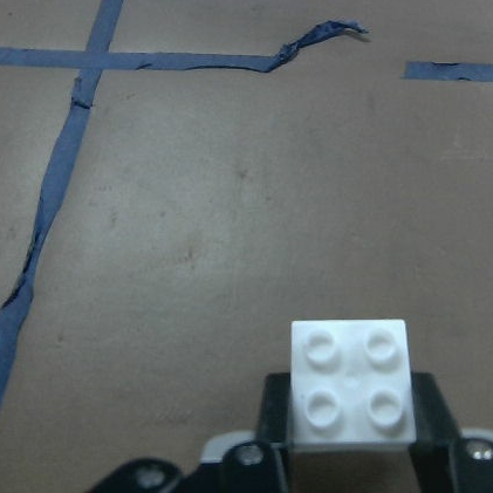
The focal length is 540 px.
Query: Could you tell me the width of the white block at (351, 402)?
1: 3.1 cm
2: 6.8 cm
3: 15.0 cm
4: 32.8 cm
Result: 1
Query: Give me the range from the camera to the white block at (351, 402).
1: 9.8 cm
2: 14.2 cm
Result: 2
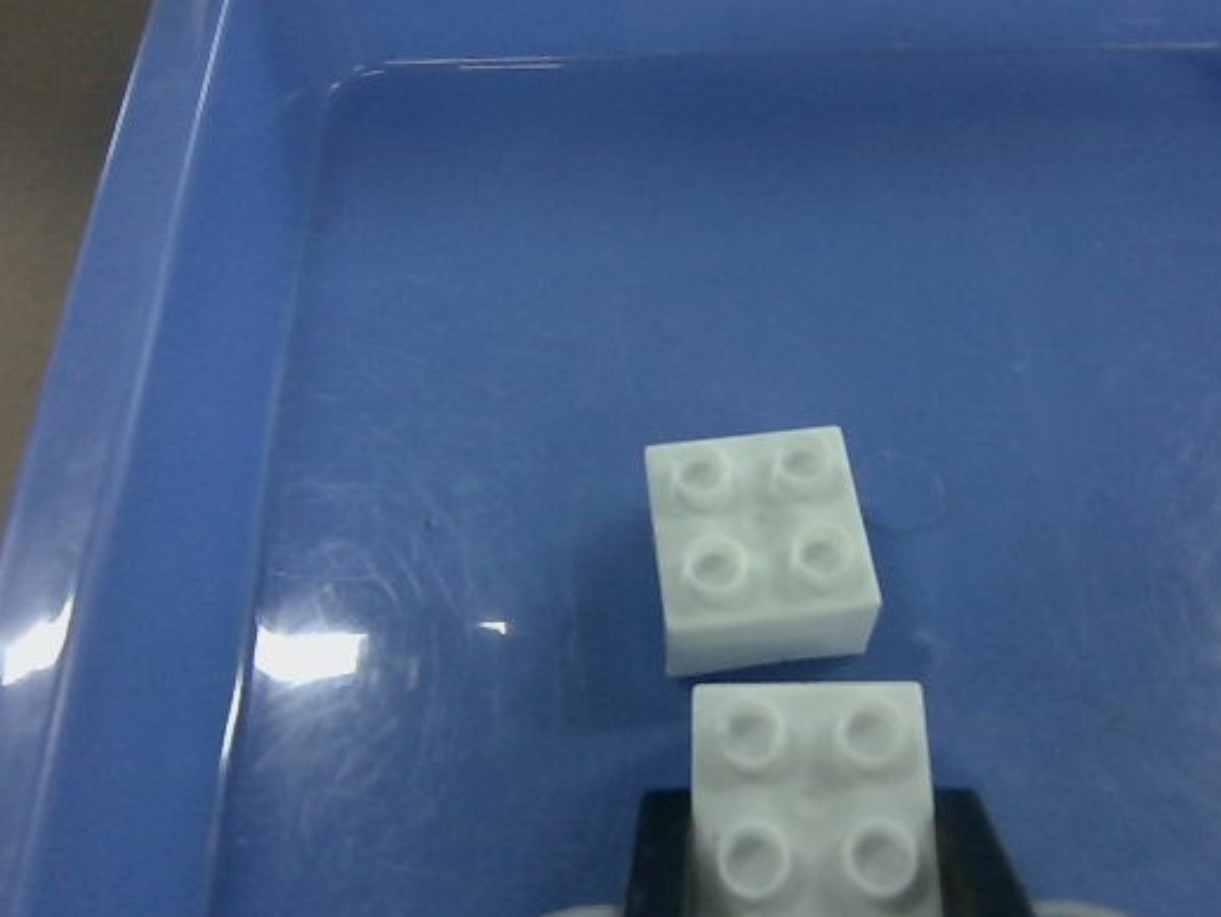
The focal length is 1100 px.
Query: Give me the range from the camera to the white block at (762, 548).
1: 16.5 cm
2: 28.2 cm
Result: 1
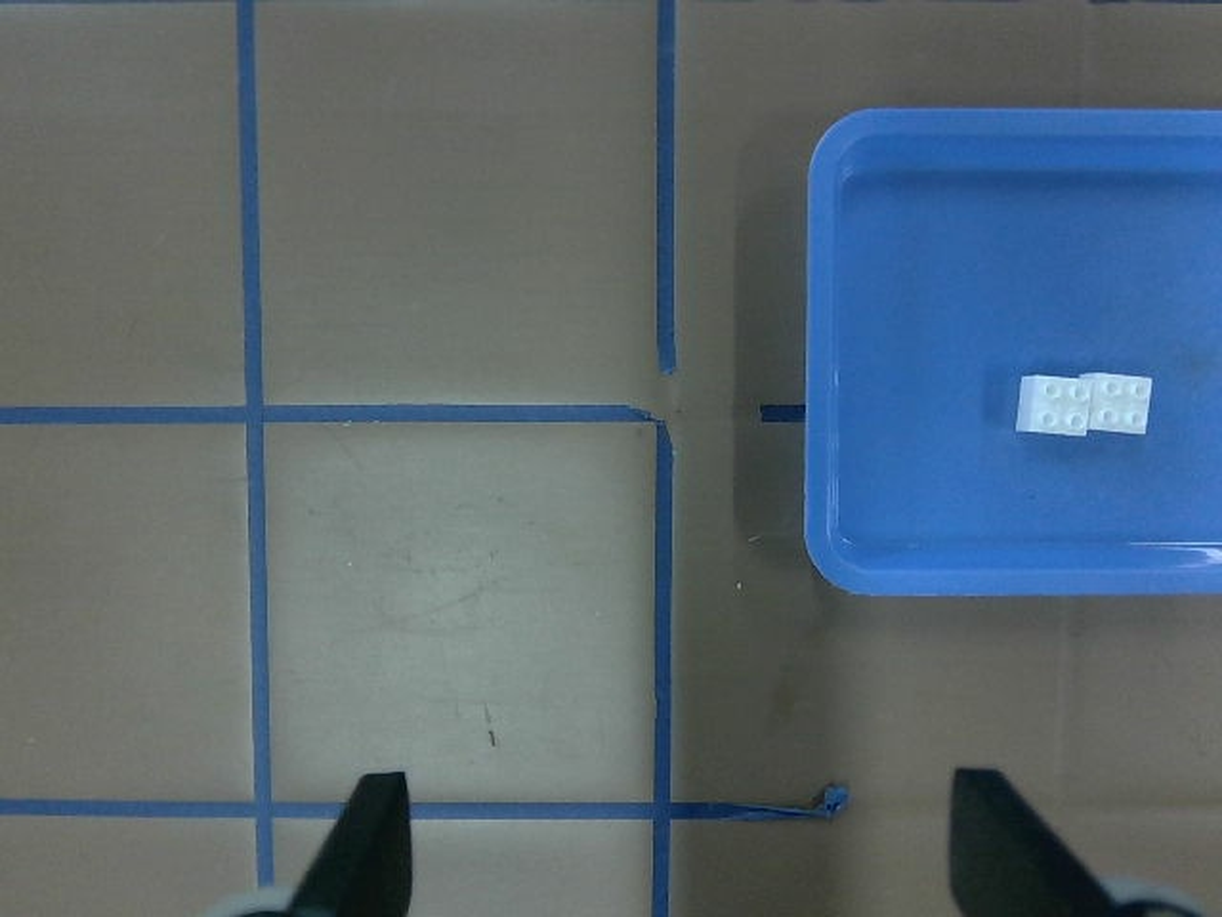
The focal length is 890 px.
Query: Give me the range from the camera to the white block at (1054, 402).
1: 26.7 cm
2: 49.6 cm
Result: 2
